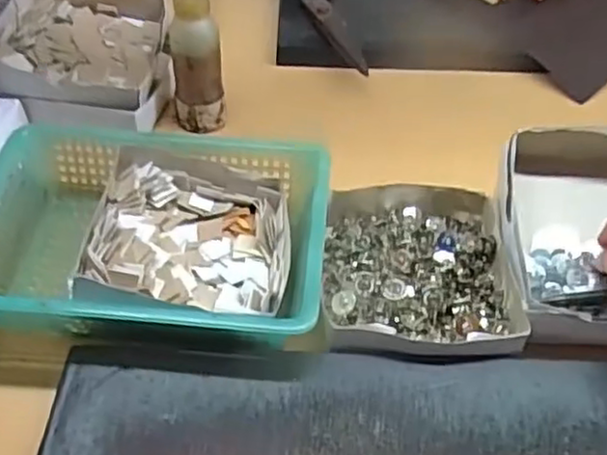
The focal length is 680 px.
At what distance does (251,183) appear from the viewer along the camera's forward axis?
52.3 cm

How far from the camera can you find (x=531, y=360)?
449 mm

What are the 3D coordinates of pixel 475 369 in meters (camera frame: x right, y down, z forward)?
(0.110, 0.091, 0.436)

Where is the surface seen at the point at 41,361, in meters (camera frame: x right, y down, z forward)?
(-0.179, 0.092, 0.460)

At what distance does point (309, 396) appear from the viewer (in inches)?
16.48

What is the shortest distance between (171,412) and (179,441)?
20 millimetres

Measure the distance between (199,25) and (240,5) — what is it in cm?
17.2

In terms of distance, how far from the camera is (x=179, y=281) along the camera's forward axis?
1.473ft

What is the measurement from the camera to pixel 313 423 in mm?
407

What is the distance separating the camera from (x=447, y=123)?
66.9 centimetres

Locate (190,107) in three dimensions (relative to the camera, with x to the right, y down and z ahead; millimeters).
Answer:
(-99, -105, 592)

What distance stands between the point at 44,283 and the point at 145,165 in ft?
0.378

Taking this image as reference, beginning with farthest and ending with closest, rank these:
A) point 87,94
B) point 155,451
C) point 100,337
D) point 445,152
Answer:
1. point 445,152
2. point 87,94
3. point 100,337
4. point 155,451

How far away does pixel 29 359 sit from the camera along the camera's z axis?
0.459 meters

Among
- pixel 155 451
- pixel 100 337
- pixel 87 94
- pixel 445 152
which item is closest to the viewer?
pixel 155 451

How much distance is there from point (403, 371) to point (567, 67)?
1.269 ft

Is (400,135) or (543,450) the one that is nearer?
(543,450)

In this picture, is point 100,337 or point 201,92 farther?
point 201,92

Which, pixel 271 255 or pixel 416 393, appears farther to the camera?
pixel 271 255

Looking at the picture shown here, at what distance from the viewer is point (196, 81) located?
57.4 centimetres

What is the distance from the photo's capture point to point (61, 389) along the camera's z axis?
0.418 meters

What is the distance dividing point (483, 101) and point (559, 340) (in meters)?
0.301

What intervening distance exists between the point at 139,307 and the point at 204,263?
72 millimetres
